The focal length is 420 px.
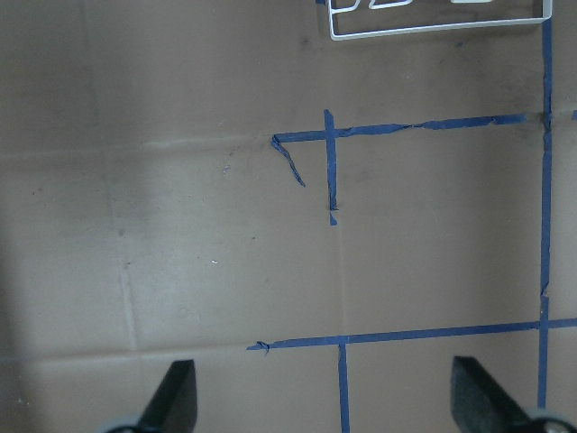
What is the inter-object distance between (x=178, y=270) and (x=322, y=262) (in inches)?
6.61

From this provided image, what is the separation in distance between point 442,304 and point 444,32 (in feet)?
0.995

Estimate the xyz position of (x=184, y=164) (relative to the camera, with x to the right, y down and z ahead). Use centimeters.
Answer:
(-11.9, -5.8, 47.0)

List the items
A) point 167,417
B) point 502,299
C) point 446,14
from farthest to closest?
point 502,299, point 446,14, point 167,417

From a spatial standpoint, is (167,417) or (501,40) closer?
(167,417)

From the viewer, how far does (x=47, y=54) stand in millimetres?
451

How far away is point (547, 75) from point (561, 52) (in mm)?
27

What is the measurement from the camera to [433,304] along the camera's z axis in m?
0.493

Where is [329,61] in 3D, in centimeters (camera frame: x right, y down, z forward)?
(4.2, -16.7, 45.2)

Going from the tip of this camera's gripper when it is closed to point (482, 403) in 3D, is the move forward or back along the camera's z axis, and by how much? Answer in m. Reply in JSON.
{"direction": "back", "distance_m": 0.039}

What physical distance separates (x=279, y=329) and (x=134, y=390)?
0.194 meters

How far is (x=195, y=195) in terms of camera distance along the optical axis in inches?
18.70

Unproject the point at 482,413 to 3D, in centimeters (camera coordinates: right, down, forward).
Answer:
(5.6, 5.7, 12.1)

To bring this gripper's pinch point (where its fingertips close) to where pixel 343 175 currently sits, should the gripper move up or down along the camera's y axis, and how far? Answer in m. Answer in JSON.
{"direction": "up", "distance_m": 0.104}

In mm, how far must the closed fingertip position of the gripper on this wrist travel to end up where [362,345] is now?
362

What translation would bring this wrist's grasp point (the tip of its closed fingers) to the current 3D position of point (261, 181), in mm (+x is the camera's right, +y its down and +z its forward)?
(-44, -97, 312)

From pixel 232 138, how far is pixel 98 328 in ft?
0.909

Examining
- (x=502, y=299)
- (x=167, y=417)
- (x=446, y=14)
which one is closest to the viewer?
(x=167, y=417)

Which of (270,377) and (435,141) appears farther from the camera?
(270,377)

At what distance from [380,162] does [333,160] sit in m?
0.052

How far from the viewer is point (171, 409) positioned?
0.117 meters

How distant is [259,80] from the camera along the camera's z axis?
1.495ft

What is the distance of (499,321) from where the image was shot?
49.6cm

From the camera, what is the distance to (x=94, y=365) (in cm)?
50.7

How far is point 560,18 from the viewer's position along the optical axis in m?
0.443

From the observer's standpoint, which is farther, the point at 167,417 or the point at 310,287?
the point at 310,287

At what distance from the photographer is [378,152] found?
1.532 feet
